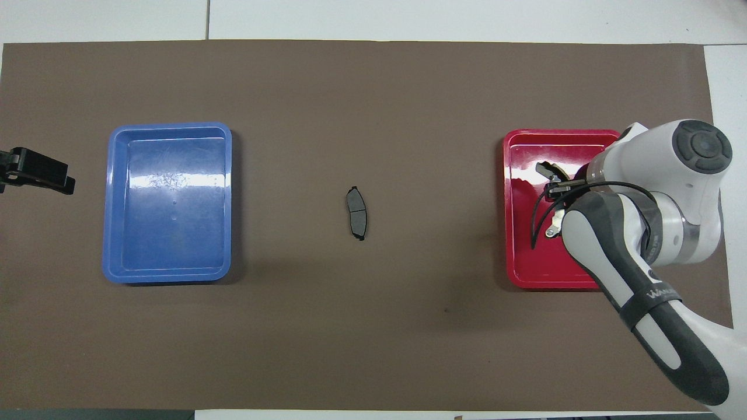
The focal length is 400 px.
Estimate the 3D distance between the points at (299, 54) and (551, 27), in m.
0.575
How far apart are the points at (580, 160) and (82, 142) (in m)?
1.092
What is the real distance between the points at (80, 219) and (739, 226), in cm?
140.6
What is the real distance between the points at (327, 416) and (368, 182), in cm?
49.1
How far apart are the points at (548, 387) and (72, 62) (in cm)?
125.9
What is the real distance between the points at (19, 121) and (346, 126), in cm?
72.4
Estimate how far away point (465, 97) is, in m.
0.886
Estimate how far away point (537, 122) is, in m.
0.881
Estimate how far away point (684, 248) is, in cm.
47.2
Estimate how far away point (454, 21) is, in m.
0.913
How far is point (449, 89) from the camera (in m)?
0.888
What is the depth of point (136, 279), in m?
0.814
